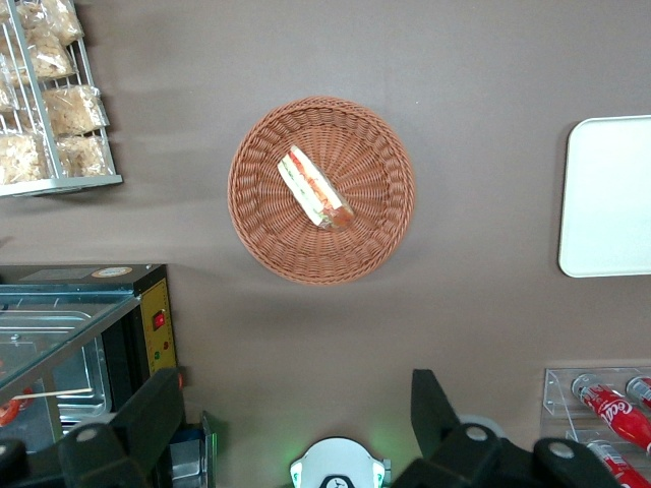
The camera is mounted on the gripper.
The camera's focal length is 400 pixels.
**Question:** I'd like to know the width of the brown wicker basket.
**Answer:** 291 mm

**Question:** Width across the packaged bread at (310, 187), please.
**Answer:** 55 mm

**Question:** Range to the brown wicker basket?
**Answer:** 640 mm

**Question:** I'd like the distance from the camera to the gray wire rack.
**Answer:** 536 mm

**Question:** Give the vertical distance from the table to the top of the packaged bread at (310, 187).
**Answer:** 134 mm

